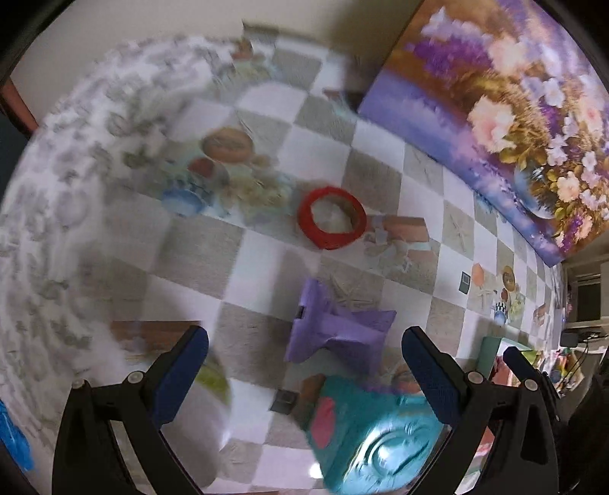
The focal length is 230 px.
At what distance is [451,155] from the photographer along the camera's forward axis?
239mm

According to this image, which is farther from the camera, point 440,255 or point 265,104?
point 440,255

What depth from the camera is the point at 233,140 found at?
19.7cm

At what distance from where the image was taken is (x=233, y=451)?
0.157 m

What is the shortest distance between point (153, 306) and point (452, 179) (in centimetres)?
37.3

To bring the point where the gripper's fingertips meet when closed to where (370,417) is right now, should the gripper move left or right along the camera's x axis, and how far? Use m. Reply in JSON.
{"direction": "right", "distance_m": 0.039}

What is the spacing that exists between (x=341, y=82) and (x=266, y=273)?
0.256 meters

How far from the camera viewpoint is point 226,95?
203mm

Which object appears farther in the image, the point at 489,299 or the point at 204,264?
the point at 489,299

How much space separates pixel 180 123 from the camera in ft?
0.613

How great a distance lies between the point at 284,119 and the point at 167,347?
246mm

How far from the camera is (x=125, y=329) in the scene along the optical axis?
15.3 cm

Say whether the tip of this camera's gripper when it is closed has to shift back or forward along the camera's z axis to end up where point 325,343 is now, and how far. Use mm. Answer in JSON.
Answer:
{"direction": "forward", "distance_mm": 24}

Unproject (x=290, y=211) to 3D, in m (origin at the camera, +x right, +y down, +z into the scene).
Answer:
(-0.011, -0.044, 0.201)

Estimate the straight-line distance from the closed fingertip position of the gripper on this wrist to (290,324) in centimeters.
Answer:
6.0

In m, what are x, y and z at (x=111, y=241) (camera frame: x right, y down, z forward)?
(-0.175, -0.018, 0.159)

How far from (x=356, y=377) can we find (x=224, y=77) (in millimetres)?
360

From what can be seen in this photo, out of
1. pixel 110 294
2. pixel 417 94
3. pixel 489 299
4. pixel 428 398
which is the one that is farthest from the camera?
pixel 489 299

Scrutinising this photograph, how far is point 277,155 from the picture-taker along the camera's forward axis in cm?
20.5

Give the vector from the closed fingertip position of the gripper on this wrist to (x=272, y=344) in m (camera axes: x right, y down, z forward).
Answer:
(-0.025, 0.033, 0.051)

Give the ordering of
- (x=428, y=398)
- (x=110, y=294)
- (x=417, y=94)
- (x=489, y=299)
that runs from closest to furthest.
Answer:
(x=428, y=398)
(x=110, y=294)
(x=417, y=94)
(x=489, y=299)

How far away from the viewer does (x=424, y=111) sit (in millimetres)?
202

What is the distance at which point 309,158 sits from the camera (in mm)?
212

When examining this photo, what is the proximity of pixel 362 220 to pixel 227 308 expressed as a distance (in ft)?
0.446

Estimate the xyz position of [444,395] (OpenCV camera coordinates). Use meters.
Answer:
(0.054, 0.051, 0.066)

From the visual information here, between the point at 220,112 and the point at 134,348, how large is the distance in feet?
0.798
